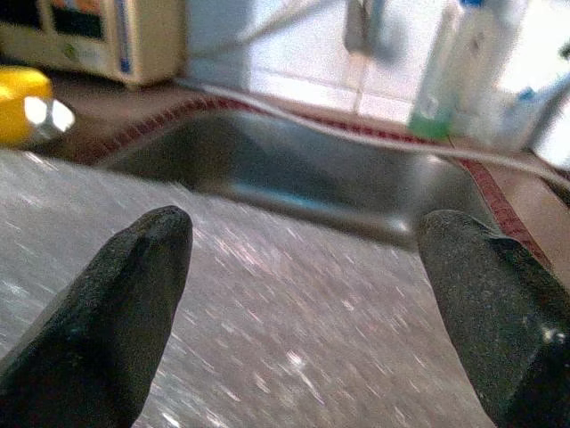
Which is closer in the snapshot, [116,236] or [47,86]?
[116,236]

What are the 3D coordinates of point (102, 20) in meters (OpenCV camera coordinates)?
(-0.223, -0.233, 0.440)

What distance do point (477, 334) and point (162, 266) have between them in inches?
2.67

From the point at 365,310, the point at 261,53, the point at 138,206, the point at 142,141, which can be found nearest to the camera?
the point at 365,310

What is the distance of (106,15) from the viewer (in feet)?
1.432

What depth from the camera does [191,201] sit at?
0.755 ft

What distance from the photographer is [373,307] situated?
0.175 meters

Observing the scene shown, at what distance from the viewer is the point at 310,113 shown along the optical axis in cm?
54.2

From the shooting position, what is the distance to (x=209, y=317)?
16.1 cm

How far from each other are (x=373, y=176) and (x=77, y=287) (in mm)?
494

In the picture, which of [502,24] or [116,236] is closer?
[116,236]

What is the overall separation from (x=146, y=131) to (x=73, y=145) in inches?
3.46

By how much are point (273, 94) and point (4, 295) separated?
50.2 centimetres

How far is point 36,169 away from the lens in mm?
239

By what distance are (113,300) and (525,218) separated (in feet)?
1.305

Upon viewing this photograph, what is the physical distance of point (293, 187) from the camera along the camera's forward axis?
1.852 feet

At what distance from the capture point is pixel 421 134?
1.699 feet

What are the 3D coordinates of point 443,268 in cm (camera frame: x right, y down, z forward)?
(3.9, 1.4, 8.7)

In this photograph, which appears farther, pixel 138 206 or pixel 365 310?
pixel 138 206

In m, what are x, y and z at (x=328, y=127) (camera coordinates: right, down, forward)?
(0.063, -0.118, 0.513)

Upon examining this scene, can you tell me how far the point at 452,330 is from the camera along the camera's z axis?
82 mm

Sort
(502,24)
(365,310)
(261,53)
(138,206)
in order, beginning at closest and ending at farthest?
1. (365,310)
2. (138,206)
3. (502,24)
4. (261,53)

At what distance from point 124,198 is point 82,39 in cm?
34.8
